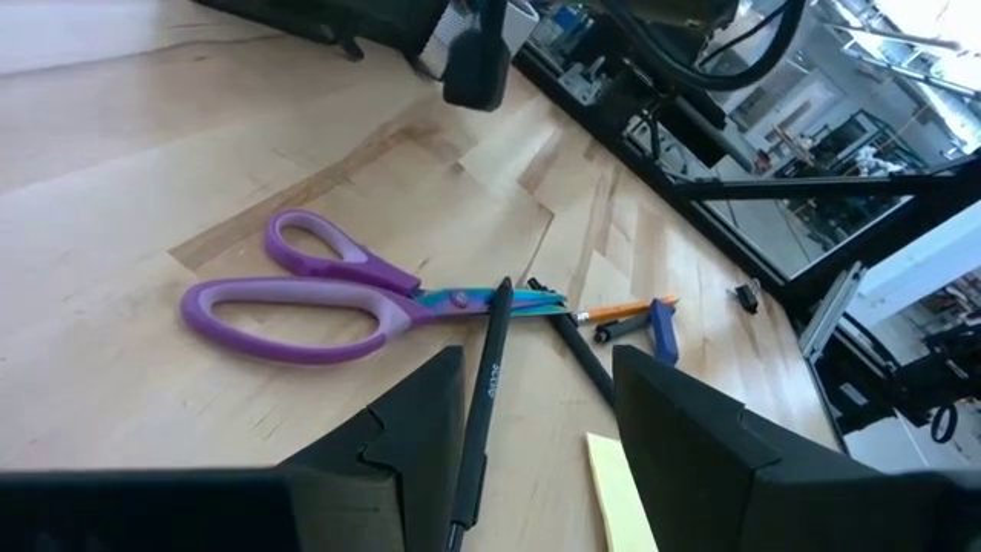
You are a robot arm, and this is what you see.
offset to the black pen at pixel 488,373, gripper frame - left: 1.4 centimetres; down: 6.6 centimetres; forward: 11.1 centimetres
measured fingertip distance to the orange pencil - 27.2 centimetres
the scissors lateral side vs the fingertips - left
